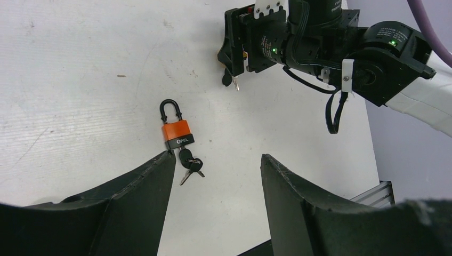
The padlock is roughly 36 millimeters across.
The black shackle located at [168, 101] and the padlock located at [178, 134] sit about 63 millimeters from each other.
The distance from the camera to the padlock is 376 millimeters.
